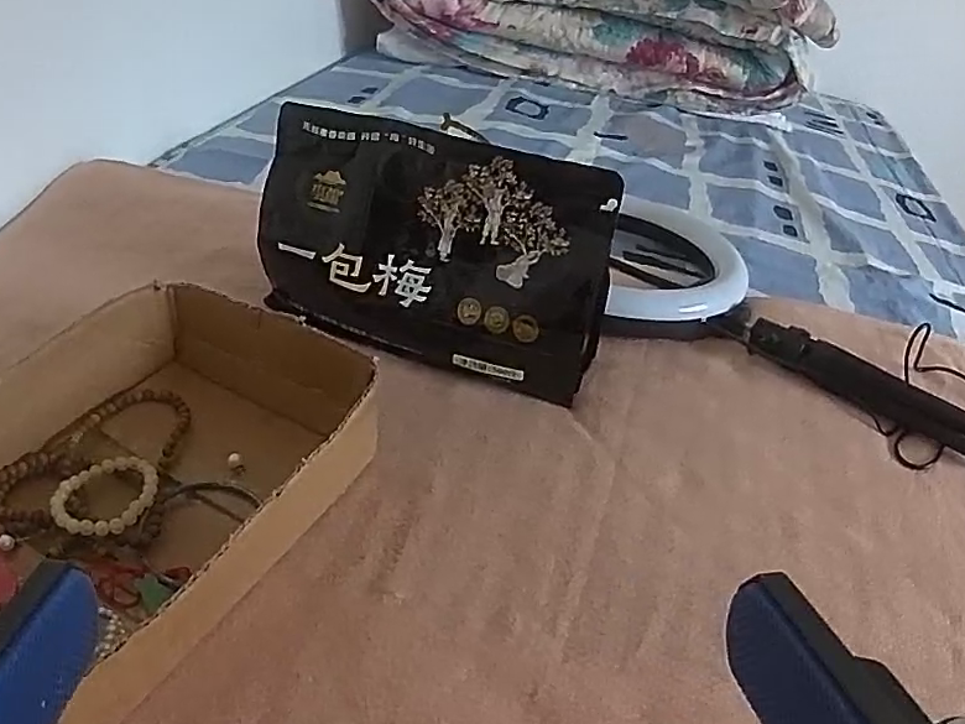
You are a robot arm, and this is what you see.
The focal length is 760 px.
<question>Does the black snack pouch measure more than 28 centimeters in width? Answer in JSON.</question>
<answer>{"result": false}</answer>
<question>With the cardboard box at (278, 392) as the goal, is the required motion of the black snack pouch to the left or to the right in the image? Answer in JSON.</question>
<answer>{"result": "left"}</answer>
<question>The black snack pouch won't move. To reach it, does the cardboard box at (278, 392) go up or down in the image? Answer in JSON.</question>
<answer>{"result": "up"}</answer>
